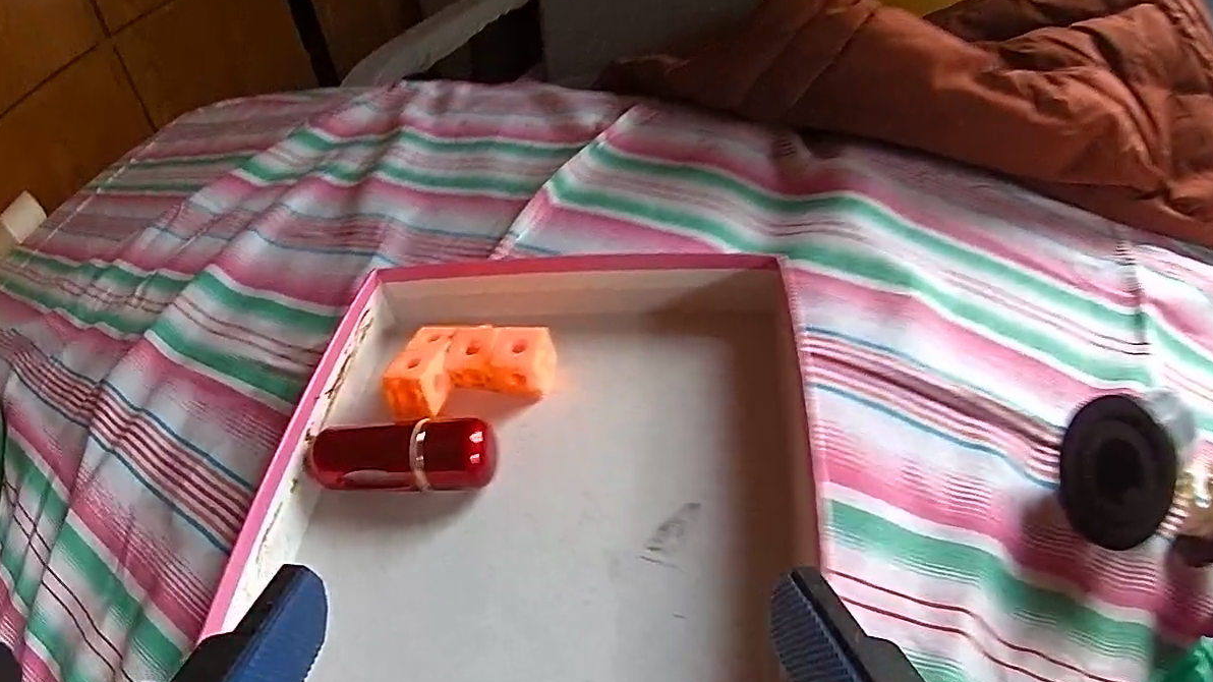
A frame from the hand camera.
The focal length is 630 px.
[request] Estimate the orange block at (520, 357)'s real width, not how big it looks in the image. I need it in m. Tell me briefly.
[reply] I'd say 0.025 meters.
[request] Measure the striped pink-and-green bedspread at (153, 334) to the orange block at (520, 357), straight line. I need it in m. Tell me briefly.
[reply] It's about 0.259 meters.
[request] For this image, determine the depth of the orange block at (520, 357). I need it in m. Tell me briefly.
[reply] 0.239 meters.
